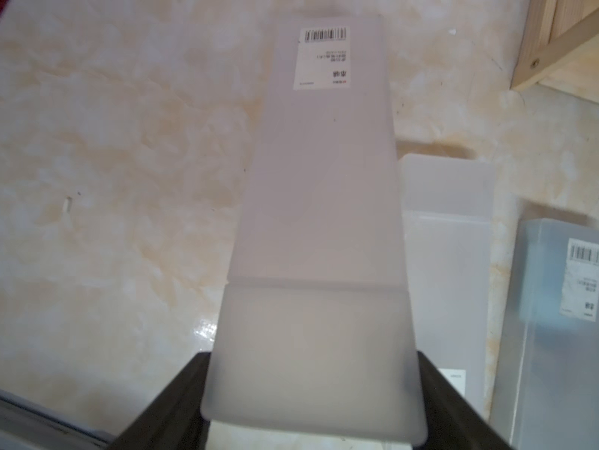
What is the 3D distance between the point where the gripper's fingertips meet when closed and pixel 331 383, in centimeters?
1.7

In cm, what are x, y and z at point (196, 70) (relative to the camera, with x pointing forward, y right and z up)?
(20.1, -8.1, 11.5)

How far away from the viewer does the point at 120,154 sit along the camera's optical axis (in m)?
0.198

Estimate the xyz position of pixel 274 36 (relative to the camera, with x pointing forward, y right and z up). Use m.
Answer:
(0.204, -0.020, 0.143)

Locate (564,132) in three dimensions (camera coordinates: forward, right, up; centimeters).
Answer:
(21.3, 23.3, 7.6)

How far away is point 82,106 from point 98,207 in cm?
7.4

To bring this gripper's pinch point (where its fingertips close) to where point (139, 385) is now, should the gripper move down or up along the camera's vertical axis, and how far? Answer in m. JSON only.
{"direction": "down", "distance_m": 0.064}

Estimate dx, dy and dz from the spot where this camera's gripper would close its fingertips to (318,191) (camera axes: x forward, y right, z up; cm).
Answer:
(2.0, 0.6, 6.4)

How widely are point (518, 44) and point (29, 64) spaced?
0.397 meters

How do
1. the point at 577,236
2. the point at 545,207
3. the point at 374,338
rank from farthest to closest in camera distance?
1. the point at 545,207
2. the point at 577,236
3. the point at 374,338

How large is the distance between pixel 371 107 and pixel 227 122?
118mm

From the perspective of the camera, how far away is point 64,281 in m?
0.195

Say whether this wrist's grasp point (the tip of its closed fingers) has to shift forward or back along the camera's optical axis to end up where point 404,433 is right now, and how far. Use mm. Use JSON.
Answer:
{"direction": "back", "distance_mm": 24}

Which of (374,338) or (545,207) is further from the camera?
(545,207)

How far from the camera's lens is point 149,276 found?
197mm

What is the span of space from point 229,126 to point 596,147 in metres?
0.319

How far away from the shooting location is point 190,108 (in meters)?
0.200

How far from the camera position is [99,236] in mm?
196

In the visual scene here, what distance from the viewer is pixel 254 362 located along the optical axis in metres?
0.086

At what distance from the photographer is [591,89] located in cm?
19.0

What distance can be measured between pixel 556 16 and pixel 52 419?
490 mm

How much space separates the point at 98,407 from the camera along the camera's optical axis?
194mm

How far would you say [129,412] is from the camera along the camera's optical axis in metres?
0.194

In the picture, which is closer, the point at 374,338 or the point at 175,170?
the point at 374,338

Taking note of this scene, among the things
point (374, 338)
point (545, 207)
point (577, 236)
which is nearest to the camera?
point (374, 338)

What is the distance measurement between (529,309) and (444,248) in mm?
75

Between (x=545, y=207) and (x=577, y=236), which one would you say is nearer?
(x=577, y=236)
